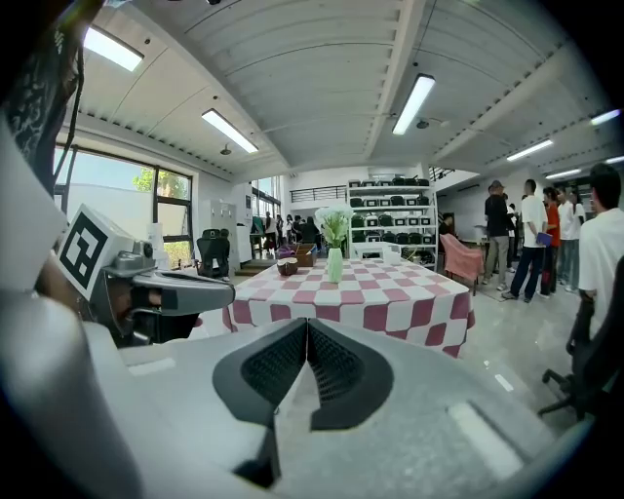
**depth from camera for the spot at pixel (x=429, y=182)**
264.3 centimetres

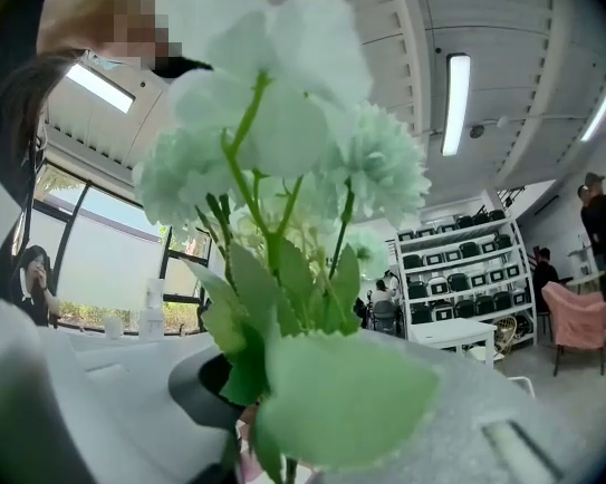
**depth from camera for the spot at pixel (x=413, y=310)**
202.0 centimetres

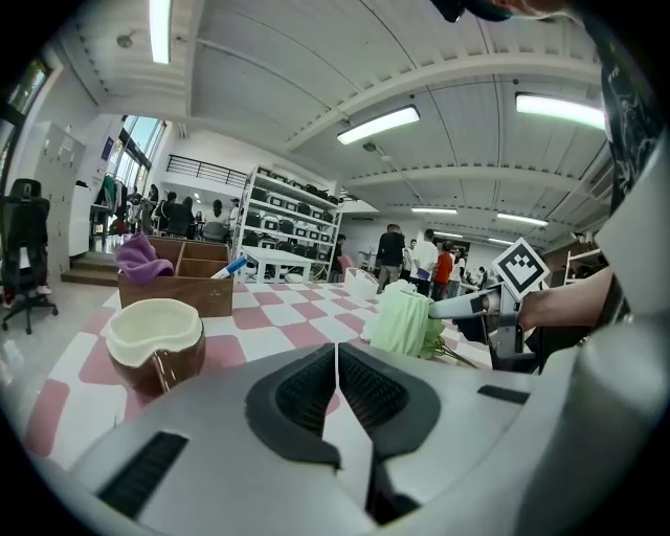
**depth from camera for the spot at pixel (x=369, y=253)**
523.0 centimetres

